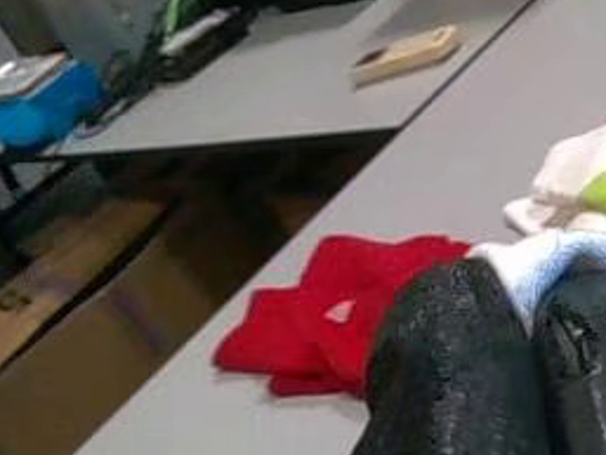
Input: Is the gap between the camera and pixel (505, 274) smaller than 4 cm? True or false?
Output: False
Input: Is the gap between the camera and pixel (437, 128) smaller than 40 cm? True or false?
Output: False
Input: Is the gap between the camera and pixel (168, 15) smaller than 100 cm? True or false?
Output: False
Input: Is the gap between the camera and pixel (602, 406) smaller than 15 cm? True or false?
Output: True
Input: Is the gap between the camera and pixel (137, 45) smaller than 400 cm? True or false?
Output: True
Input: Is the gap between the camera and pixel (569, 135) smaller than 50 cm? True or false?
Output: False
